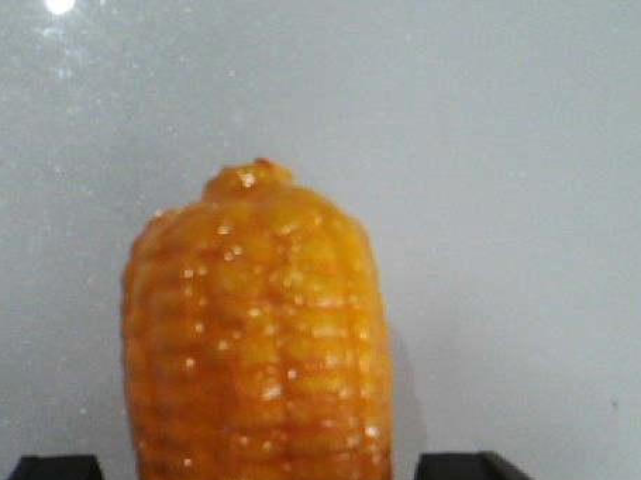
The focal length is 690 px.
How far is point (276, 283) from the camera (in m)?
0.099
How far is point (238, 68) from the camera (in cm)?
14.4
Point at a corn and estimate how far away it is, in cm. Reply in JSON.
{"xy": [257, 359], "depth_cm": 9.7}
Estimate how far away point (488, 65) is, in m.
0.143
